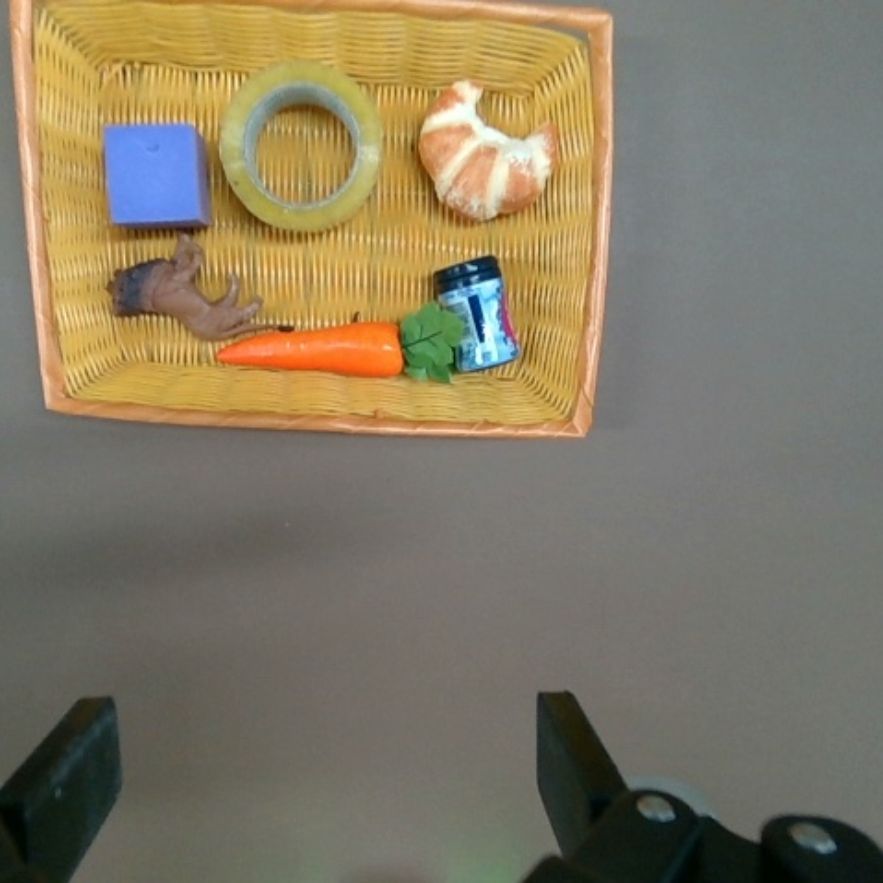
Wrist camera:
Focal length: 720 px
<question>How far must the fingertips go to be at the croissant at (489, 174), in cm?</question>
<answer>42.2 cm</answer>
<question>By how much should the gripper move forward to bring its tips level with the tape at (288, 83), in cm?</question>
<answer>35.1 cm</answer>
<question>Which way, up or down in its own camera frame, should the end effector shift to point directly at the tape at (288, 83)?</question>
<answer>up</answer>
